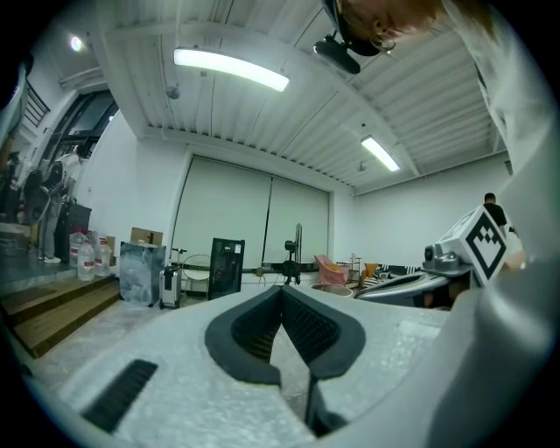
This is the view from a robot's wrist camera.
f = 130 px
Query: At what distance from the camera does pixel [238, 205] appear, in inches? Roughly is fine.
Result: Maybe 104 in.
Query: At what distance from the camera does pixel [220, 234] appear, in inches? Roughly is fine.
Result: Maybe 96 in.
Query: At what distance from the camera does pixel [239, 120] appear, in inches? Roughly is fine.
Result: Maybe 74 in.
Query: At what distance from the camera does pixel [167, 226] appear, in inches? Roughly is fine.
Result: Maybe 72 in.
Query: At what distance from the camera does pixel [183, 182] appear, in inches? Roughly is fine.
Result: Maybe 84 in.
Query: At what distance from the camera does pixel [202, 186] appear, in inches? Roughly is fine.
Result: Maybe 93 in.
